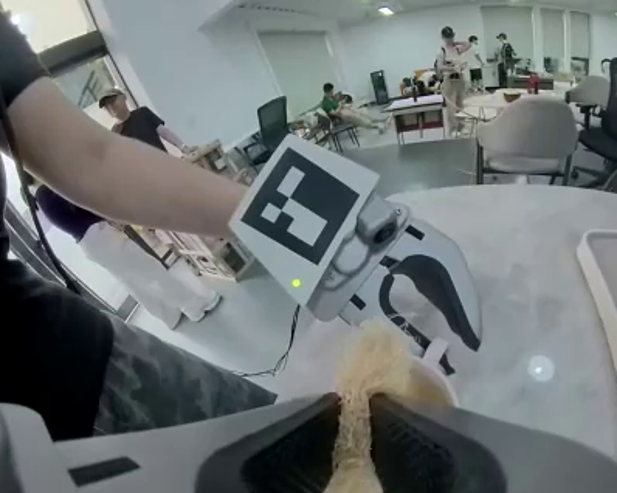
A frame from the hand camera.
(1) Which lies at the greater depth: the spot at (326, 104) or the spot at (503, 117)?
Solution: The spot at (326, 104).
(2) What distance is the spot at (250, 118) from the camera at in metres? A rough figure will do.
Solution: 3.1 m.
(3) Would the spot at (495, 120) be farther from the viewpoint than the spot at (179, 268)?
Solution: No.
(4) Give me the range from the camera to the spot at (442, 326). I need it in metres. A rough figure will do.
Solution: 0.2 m.
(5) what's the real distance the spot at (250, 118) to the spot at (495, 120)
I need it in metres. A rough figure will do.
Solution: 3.1 m.
